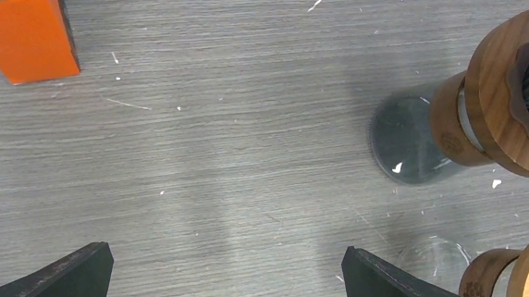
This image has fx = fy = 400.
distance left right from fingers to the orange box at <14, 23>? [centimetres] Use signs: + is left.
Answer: 12.4
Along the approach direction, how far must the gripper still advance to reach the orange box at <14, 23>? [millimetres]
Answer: 147
